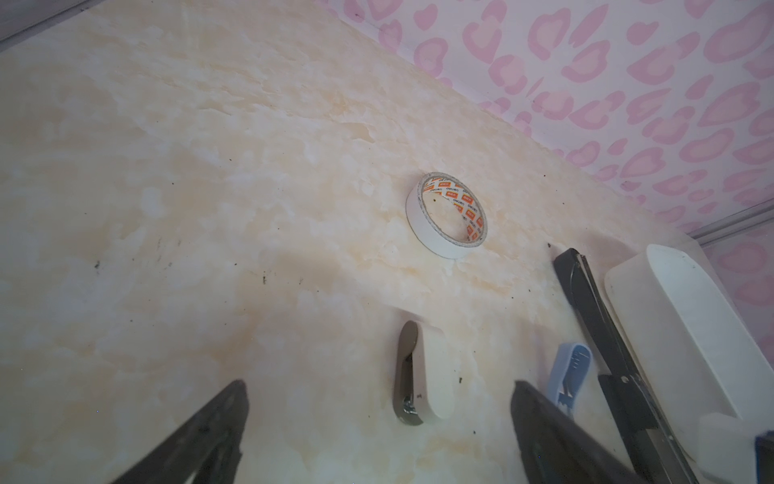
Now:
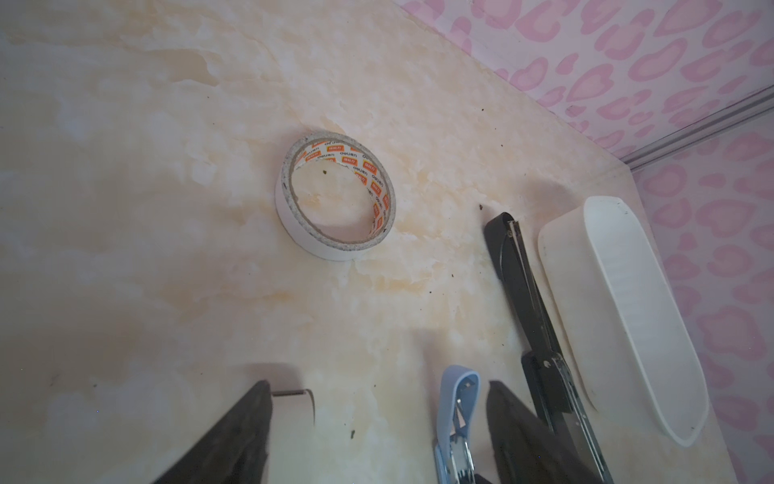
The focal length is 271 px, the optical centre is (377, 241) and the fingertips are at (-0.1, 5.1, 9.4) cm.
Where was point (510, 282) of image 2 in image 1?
[581, 308]
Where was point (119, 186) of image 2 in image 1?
[328, 189]
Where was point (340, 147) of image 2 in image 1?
[448, 183]
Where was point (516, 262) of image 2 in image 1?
[586, 289]
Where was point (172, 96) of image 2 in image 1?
[352, 146]
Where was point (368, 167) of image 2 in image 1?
[466, 198]
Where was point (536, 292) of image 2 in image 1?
[608, 317]
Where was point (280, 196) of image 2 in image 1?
[414, 206]
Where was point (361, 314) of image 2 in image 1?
[462, 298]
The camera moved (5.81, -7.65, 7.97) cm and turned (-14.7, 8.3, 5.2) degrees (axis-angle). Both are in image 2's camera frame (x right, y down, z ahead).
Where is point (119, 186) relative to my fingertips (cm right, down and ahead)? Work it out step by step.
Same point in image 1: (328, 189)
Lens distortion: small
Corrected for the turn = (328, 189) rotated by (14.7, -8.3, -5.2) degrees = (271, 115)
Parallax in x = 271 − 119 = 152 px
Pixels from centre = 271 − 377 = -106 px
Depth = (focal length × move right − pixels from centre × move ahead) / parallax = (271 × 5.81 − (-106) × 7.97) / 152 = (1574.51 − (-844.82)) / 152 = 2419.33 / 152 = 15.9 cm
Right of the camera ≈ -15.1 cm
Down from the camera ≈ -3.0 cm
From the fingertips = (right, down, depth) − fingertips = (-15.1, -3.0, 15.9) − (-0.1, 5.1, 9.4) = (-15.0, -8.1, 6.5) cm
Would closing now pinch that exact spot? no
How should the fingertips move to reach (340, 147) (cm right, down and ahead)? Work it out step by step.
Same point in image 1: (448, 183)
Lens distortion: small
Corrected for the turn = (448, 183) rotated by (14.7, -8.3, -5.2) degrees = (403, 102)
Parallax in x = 403 − 340 = 63 px
Pixels from centre = 403 − 377 = 26 px
Depth = (focal length × move right − pixels from centre × move ahead) / parallax = (271 × 5.81 − 26 × 7.97) / 63 = (1574.51 − 207.22) / 63 = 1367.29 / 63 = 21.7 cm
Right of the camera ≈ -3.0 cm
Down from the camera ≈ -7.0 cm
From the fingertips = (right, down, depth) − fingertips = (-3.0, -7.0, 21.7) − (-0.1, 5.1, 9.4) = (-2.9, -12.1, 12.3) cm
Would closing now pinch that exact spot? no
